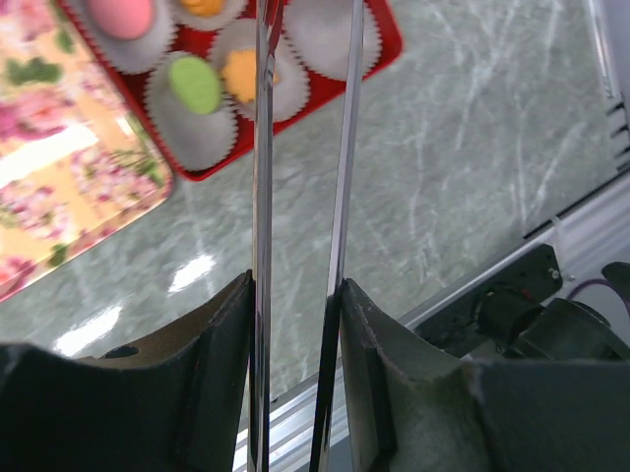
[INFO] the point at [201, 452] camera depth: 7.9 cm
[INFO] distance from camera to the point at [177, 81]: 29.7 cm
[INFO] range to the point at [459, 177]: 41.1 cm
